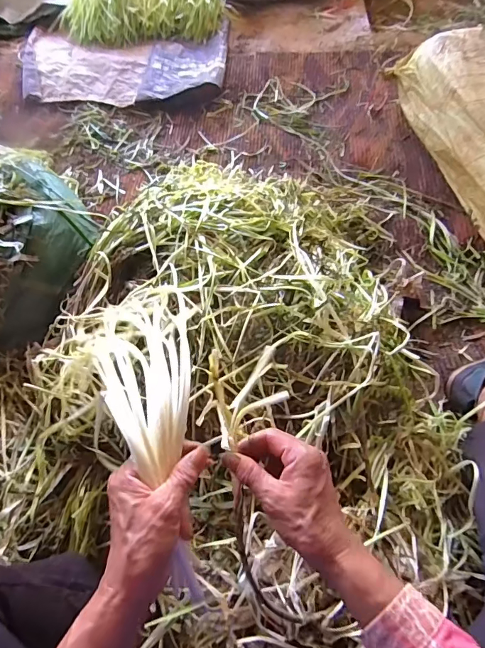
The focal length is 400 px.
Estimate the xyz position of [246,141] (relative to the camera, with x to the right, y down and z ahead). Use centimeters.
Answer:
(0.7, -52.3, 112.7)

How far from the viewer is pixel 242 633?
458mm

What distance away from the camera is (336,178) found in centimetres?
106.7

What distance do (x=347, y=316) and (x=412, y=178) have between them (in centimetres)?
60.6

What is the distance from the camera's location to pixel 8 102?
1234 millimetres

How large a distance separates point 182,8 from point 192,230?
3.861 feet

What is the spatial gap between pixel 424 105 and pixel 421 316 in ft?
1.928

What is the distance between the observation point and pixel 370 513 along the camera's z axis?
537 mm

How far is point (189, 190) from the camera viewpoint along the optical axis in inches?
30.91

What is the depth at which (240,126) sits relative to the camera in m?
1.164

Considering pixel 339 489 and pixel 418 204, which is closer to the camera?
pixel 339 489

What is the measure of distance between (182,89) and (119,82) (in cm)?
22.0

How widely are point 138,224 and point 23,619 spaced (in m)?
0.567

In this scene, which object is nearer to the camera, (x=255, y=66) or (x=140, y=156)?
(x=140, y=156)

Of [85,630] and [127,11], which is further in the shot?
[127,11]

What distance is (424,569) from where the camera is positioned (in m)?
0.530

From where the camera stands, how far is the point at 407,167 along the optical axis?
3.491ft

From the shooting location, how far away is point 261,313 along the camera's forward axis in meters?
0.610

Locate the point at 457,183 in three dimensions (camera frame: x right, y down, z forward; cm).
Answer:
(51.7, -34.1, 99.1)

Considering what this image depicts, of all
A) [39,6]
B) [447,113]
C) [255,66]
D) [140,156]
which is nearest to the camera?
[447,113]

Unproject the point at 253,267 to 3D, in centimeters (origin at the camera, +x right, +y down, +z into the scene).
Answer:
(1.8, -9.7, 67.5)

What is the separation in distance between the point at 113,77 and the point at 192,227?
92.0 centimetres

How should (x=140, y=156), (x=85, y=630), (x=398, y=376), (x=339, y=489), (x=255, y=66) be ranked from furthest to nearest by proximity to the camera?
1. (x=255, y=66)
2. (x=140, y=156)
3. (x=398, y=376)
4. (x=339, y=489)
5. (x=85, y=630)
